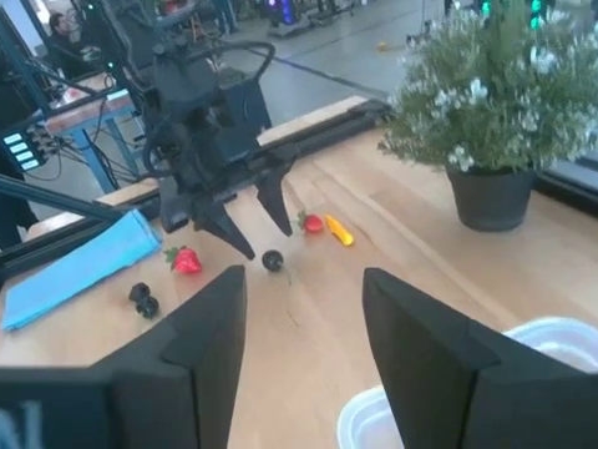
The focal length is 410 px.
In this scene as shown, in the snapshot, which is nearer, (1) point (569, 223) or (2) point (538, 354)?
(2) point (538, 354)

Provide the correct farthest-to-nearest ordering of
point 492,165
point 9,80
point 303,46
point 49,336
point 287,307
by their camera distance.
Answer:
point 303,46, point 9,80, point 49,336, point 287,307, point 492,165

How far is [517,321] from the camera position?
349 millimetres

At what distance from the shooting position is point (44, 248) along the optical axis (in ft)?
2.077

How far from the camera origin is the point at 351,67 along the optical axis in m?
3.579

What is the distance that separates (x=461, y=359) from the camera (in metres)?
0.065

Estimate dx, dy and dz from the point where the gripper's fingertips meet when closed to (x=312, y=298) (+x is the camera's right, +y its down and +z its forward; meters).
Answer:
(0.010, 0.060, 0.318)

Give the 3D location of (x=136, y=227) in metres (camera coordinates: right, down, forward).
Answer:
(-0.255, 0.005, 0.612)

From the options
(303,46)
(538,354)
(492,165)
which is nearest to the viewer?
(538,354)

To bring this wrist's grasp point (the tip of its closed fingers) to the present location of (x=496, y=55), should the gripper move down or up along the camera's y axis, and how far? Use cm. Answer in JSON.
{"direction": "up", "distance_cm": 15.6}

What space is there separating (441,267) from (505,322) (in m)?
0.085

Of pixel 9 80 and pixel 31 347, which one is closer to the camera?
pixel 31 347

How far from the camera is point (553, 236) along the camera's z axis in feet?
1.377

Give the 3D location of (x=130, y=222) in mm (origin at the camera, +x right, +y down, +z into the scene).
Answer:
(-273, -3, 631)

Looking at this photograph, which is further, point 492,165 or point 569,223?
point 569,223

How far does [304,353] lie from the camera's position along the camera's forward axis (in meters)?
0.370

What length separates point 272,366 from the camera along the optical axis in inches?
14.43

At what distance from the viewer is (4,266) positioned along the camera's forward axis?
0.619m

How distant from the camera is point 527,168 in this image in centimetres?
36.0

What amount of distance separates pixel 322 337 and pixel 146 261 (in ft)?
1.021

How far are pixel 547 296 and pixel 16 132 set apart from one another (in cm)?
200.4

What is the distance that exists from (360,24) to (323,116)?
407.5 centimetres

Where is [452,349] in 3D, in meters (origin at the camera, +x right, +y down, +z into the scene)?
(0.025, 0.020, 0.067)

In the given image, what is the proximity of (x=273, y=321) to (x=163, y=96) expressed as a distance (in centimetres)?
25.0

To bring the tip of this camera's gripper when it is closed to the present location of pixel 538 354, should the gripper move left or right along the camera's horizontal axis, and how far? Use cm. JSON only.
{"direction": "right", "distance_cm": 3.5}

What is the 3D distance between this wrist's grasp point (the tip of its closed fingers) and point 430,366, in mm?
42

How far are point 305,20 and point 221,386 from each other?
5.191 metres
